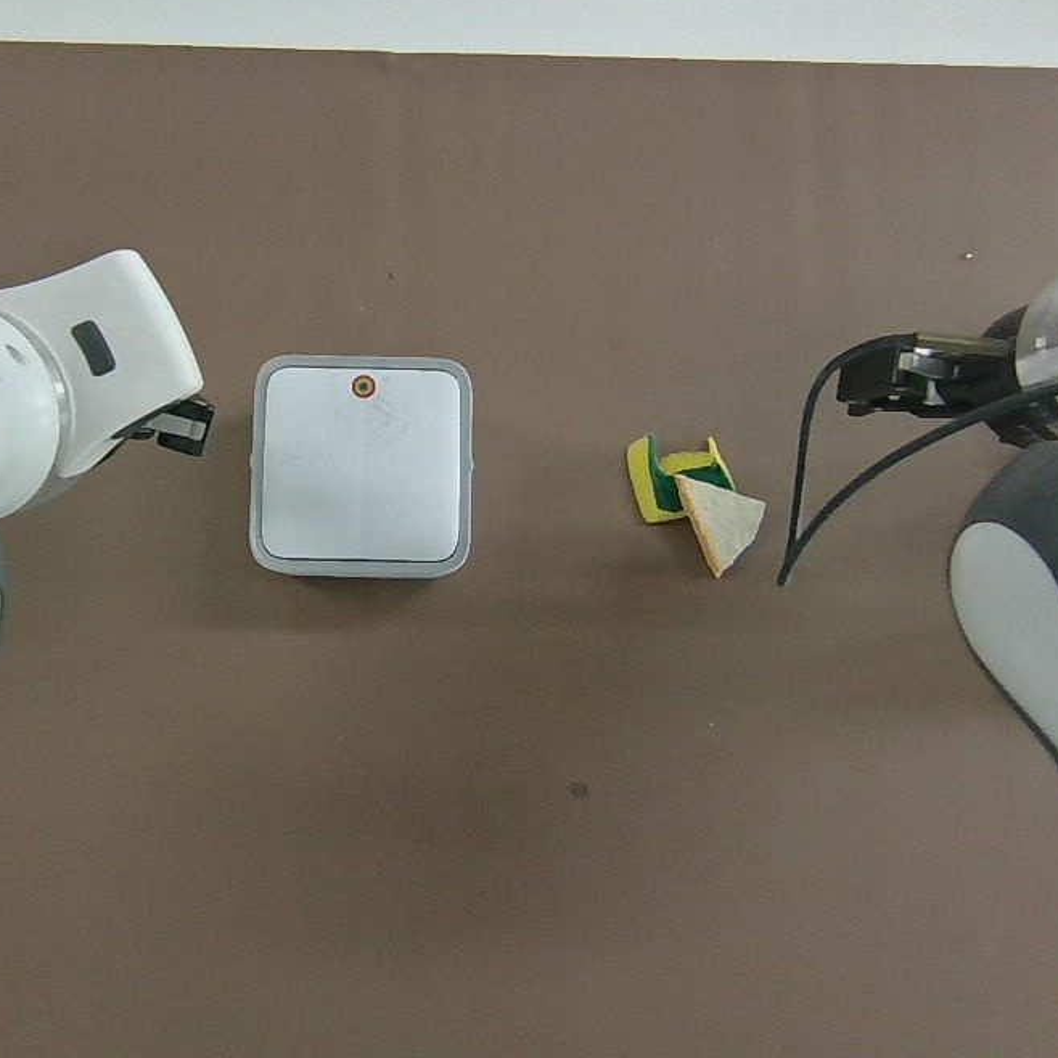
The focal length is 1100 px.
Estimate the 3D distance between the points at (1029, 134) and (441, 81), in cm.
49.7
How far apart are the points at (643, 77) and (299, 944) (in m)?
0.750
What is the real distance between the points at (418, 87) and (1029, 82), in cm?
51.7
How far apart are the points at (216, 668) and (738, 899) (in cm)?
43.9
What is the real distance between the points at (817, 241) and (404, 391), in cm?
39.6
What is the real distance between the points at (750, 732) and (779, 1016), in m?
0.209
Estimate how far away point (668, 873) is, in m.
0.846
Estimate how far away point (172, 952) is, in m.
0.825
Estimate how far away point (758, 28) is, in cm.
94.0
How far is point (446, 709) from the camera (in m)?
0.857
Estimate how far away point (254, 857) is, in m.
0.842
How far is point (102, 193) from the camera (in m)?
0.913
